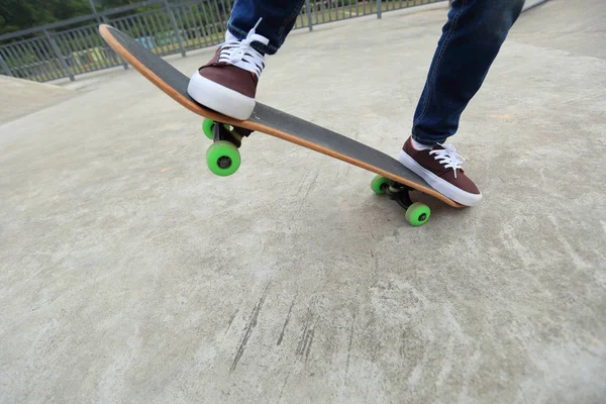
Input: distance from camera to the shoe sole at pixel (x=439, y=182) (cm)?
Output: 77.2 centimeters
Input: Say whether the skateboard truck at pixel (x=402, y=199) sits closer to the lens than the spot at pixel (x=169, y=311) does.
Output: no
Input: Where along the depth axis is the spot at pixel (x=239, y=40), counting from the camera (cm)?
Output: 70.3 centimeters
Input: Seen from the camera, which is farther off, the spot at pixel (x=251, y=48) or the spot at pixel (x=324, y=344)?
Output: the spot at pixel (x=251, y=48)
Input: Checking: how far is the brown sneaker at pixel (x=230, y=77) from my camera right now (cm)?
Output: 64.6 centimeters
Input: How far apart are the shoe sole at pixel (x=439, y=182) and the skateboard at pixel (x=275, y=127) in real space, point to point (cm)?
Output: 35.0 centimeters
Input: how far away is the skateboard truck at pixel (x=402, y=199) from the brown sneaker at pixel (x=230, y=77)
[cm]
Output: 41.2 centimeters
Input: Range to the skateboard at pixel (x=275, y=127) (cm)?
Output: 68.0 centimeters
